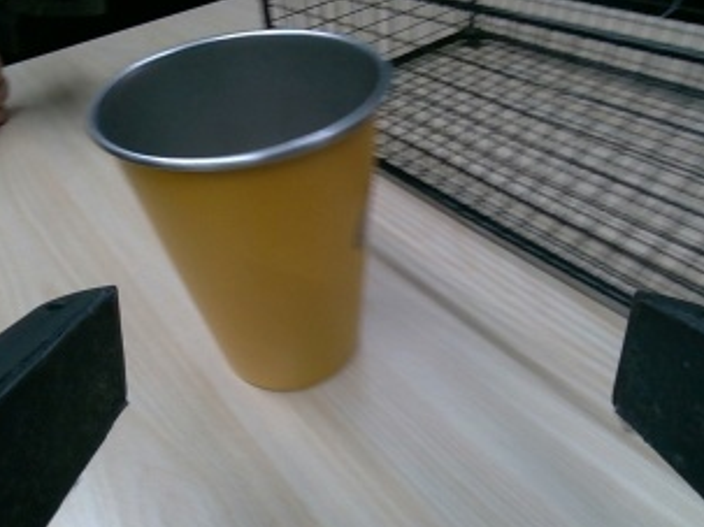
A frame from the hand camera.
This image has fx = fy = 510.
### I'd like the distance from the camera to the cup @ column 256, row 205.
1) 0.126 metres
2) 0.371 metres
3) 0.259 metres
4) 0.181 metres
1

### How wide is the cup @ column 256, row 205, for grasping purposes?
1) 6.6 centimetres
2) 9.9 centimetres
1

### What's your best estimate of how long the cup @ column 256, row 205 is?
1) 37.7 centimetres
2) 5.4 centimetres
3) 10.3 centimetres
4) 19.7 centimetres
3

